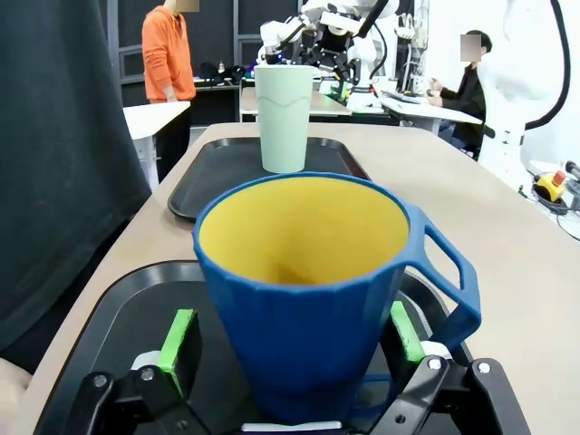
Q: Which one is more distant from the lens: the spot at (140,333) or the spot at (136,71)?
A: spot at (136,71)
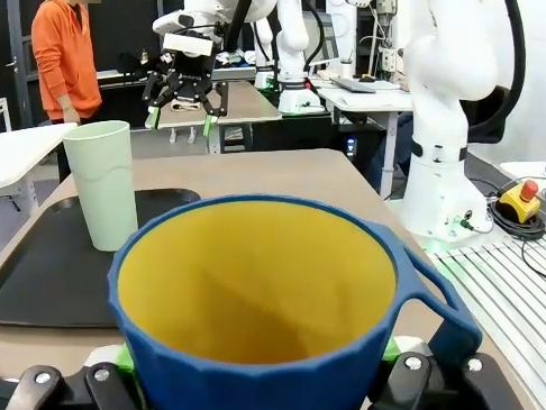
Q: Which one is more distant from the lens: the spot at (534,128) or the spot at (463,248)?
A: spot at (534,128)
